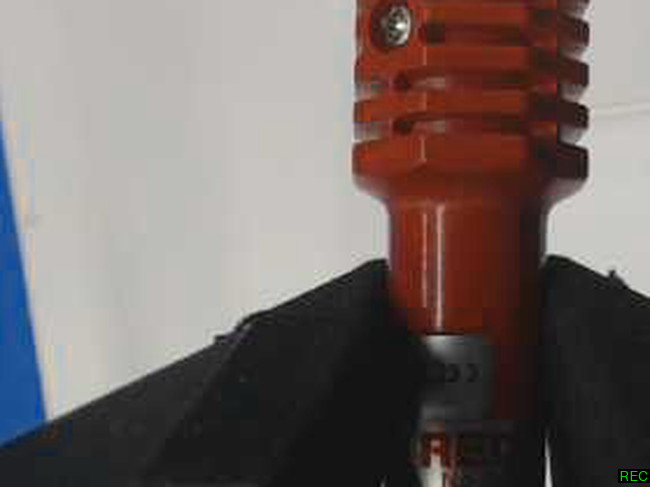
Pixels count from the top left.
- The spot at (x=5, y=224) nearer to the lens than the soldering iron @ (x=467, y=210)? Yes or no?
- No
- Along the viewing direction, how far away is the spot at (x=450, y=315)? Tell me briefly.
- Roughly 5.8 inches from the viewpoint.
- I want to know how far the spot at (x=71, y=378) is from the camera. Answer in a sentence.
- The camera is 11.3 inches from the spot at (x=71, y=378).
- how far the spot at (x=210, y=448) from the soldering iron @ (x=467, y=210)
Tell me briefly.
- Best guess: 2.4 inches.
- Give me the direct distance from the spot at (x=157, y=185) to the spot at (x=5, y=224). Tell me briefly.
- 1.2 inches
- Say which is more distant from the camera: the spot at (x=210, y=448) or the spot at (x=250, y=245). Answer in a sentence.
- The more distant is the spot at (x=250, y=245).
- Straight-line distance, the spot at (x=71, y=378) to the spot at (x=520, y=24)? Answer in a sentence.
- My estimate is 6.4 inches.
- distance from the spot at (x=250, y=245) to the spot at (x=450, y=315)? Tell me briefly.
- About 5.4 inches, straight-line.
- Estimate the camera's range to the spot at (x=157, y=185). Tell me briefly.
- 11.3 inches, roughly.
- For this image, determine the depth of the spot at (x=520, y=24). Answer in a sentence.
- It's about 5.8 inches away.
